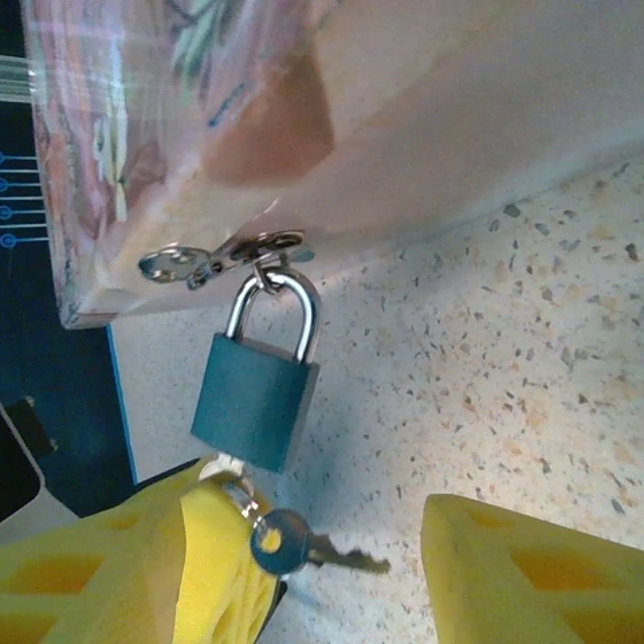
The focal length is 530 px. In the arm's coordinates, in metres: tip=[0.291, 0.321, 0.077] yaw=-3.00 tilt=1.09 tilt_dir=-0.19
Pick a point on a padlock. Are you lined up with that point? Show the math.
Padlock: pixel (258, 385)
Spot straight below the gripper: (541, 449)
Error right in the picture ≈ -0.022 m
Error up in the picture ≈ 0.019 m
Picture right, in the arm's axes = (cos(yaw), sin(yaw)) = (cos(-3.00), sin(-3.00)) = (-0.990, -0.141)
Picture up, in the arm's axes = (-sin(yaw), cos(yaw)) = (0.141, -0.990)
Move = error right * picture right + error up * picture up = -0.022 * (-0.990, -0.141) + 0.019 * (0.141, -0.990) = (0.024, -0.016) m
Target = tip + move = (0.291, 0.321) + (0.024, -0.016) = (0.315, 0.305) m
Length of the move = sqrt(0.024^2 + (-0.016)^2) = 0.029 m
Lined up (within 0.02 m)? 0.029 >= 0.02, so no
